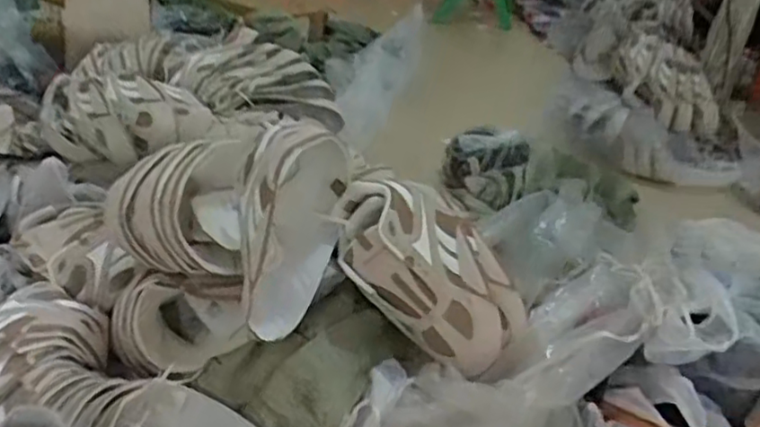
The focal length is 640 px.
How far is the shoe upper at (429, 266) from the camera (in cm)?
82.7
